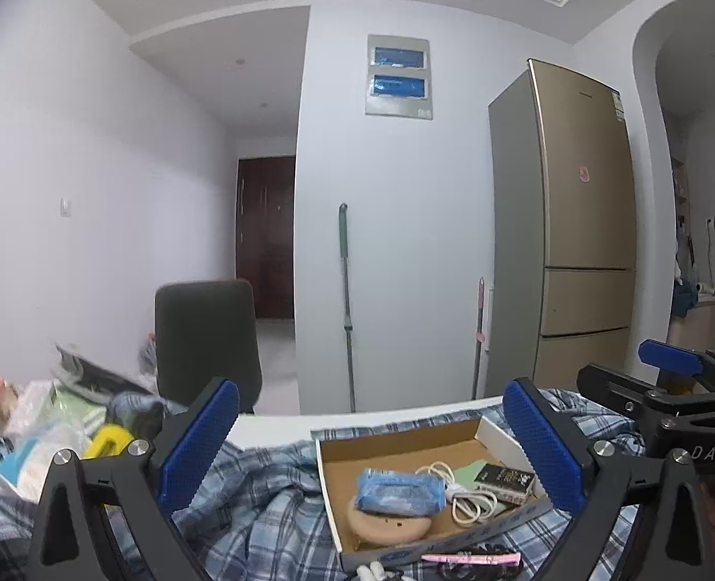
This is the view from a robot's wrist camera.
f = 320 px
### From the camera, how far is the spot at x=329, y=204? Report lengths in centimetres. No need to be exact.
141

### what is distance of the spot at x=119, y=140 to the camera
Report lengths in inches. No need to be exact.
58

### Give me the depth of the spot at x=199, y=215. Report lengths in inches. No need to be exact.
115

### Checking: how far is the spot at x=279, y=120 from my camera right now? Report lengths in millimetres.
3296

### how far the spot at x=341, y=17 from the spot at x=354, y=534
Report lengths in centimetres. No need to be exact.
199

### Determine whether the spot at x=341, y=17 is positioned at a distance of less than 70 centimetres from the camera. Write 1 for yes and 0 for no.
0

